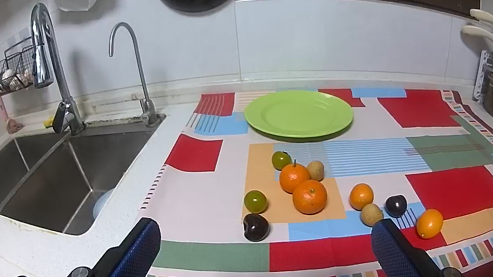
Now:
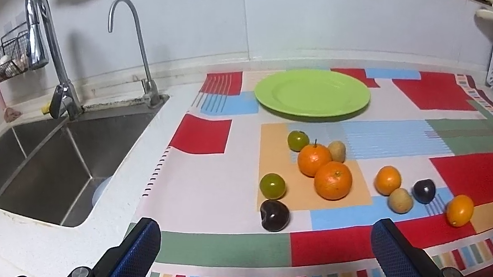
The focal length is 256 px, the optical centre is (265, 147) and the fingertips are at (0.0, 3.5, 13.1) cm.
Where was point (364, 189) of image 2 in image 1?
[339, 204]
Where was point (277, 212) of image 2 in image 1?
[257, 225]
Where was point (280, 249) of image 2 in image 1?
[259, 257]
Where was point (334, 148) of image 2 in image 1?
[312, 167]
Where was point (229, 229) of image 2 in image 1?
[216, 238]
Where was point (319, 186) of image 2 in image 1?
[296, 202]
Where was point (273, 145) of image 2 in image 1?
[259, 164]
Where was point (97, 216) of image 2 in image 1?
[99, 225]
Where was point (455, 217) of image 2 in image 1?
[424, 229]
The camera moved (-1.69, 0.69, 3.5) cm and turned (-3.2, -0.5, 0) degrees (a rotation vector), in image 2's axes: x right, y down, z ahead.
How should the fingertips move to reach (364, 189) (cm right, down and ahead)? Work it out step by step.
Same point in image 1: (339, 204)
Lens distortion: too large to triangulate
Estimated depth ≈ 27.4 cm
Right of the camera ≈ 11.3 cm
Down from the camera ≈ 4.8 cm
Offset = (right, down, depth) - fingertips = (11.3, 4.8, 27.4) - (0.0, 3.5, 13.1) = (11.3, 1.3, 14.3) cm
Between the fingers? no
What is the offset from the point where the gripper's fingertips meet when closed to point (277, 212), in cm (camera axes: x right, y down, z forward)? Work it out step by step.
Same point in image 1: (257, 225)
Lens distortion: small
Without the rotation = (257, 225) rotated by (3.2, 0.5, 0) degrees = (259, 210)
Disparity in x = 259 - 277 = -18 px
Pixels from centre = 259 - 265 = -6 px
Depth = (focal length × move right - pixels from centre × move ahead) / disparity = (256 × (-1.69) - (-6) × 3.5) / (-18) = (-432.64 - (-21)) / (-18) = -411.64 / (-18) = 22.9 cm
Right of the camera ≈ 1.1 cm
Down from the camera ≈ 6.0 cm
Offset = (right, down, depth) - fingertips = (1.1, 6.0, 22.9) - (0.0, 3.5, 13.1) = (1.1, 2.5, 9.8) cm
Between the fingers? no
